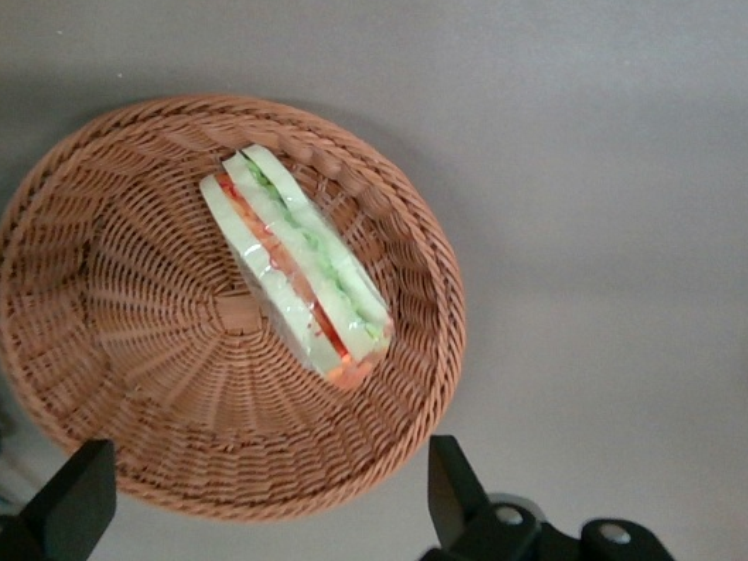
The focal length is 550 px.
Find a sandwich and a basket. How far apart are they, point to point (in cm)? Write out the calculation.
Sandwich: at (332, 317), depth ~ 26.6 cm
Basket: at (135, 338), depth ~ 38.5 cm
Gap across the image ~ 14.7 cm
Depth gap = 38.5 - 26.6 = 11.9 cm
Straight-line distance = sqrt(gap across the image**2 + depth gap**2) = sqrt(14.7**2 + 11.9**2) = 18.9 cm
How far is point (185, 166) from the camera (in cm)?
34.6
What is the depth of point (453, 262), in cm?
32.6
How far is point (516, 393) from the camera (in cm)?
41.6
